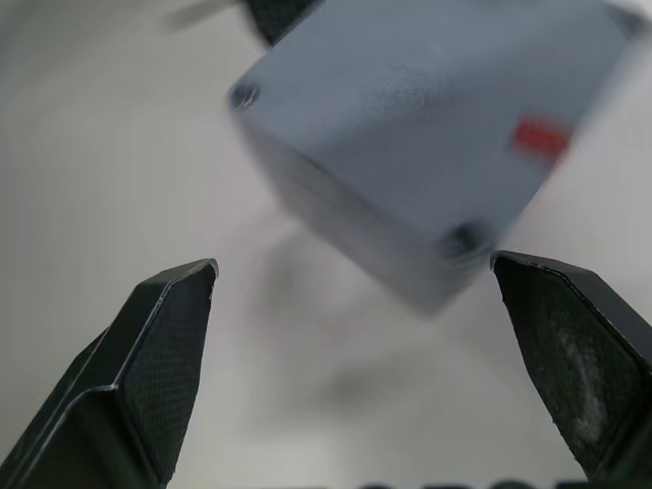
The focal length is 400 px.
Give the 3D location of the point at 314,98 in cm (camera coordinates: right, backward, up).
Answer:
(-0.3, -9.8, 3.5)

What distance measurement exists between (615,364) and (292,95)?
0.085 m

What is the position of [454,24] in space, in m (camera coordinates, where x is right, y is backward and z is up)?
(0.033, -0.101, 0.056)

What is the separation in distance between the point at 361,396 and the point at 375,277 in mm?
40

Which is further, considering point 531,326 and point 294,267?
point 294,267

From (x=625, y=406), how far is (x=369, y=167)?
63 mm

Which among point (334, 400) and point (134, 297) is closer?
point (134, 297)

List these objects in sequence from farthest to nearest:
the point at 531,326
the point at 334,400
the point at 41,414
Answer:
the point at 334,400 → the point at 531,326 → the point at 41,414

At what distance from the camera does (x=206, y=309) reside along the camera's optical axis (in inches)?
3.74

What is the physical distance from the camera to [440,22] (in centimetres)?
10.2

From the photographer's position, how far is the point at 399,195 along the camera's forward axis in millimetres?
89

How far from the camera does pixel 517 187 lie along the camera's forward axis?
87 millimetres

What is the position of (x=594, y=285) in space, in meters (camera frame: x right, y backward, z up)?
(0.048, -0.071, -0.008)

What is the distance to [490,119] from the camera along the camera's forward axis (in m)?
0.093

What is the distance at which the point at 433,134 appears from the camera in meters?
0.093

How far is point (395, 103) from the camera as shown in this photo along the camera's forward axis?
9.6 centimetres

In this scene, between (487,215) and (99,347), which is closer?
(99,347)

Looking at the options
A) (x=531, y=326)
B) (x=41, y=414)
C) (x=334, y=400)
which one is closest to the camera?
(x=41, y=414)

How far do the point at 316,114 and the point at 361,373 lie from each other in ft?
0.264

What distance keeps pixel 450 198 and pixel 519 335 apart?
3.4cm

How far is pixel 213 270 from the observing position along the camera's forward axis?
0.328ft

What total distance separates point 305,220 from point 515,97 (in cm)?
8.3

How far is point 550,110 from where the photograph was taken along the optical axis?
93 millimetres
